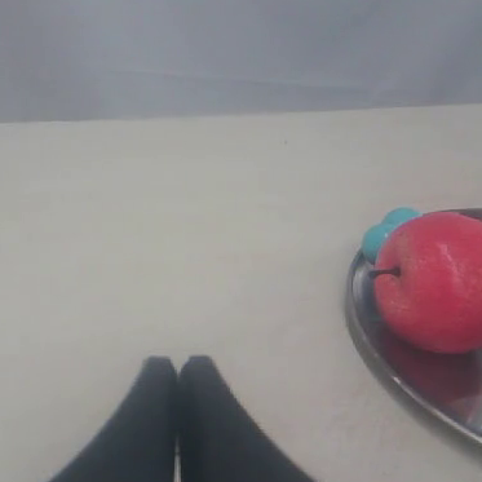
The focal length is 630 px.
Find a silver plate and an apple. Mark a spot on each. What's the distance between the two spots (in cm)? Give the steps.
Silver plate: at (450, 384), depth ≈ 34.8 cm
Apple: at (450, 277), depth ≈ 33.1 cm
Gap across the image ≈ 5.9 cm
Depth gap = 34.8 − 33.1 = 1.7 cm
Distance = √(gap across the image² + depth gap²) = √(5.9² + 1.7²) = 6.1 cm
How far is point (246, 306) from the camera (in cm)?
41.2
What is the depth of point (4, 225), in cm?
49.6
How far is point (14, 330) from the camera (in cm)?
39.4
